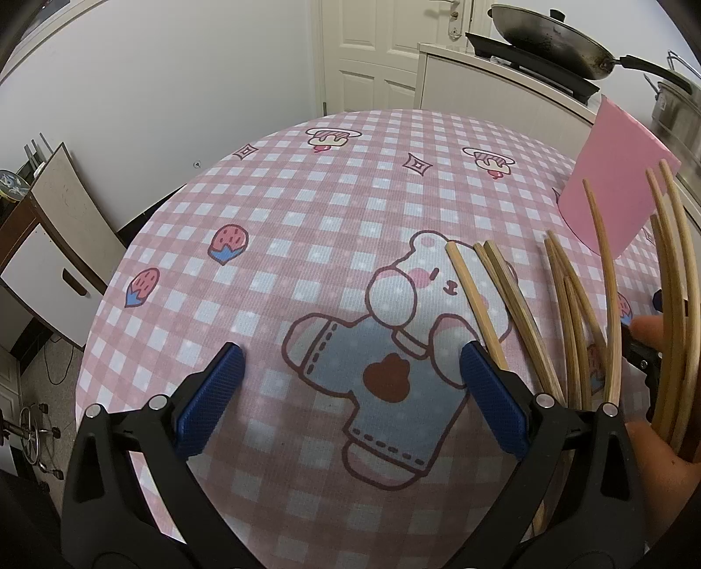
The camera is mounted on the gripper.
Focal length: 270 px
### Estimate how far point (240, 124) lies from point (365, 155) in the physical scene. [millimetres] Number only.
1347

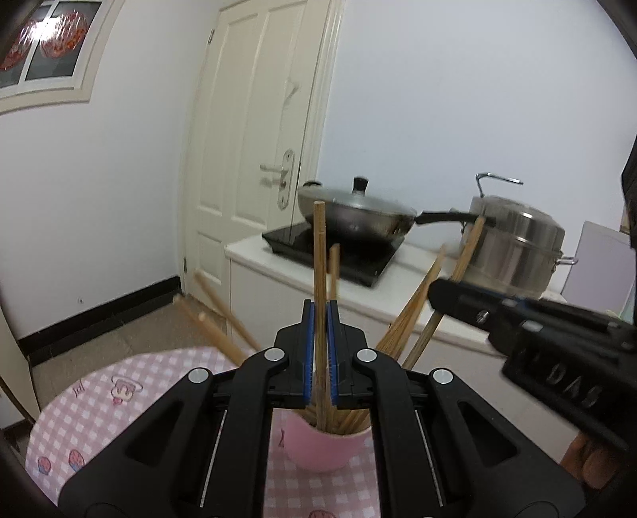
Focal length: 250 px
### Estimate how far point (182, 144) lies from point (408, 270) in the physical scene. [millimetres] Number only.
1414

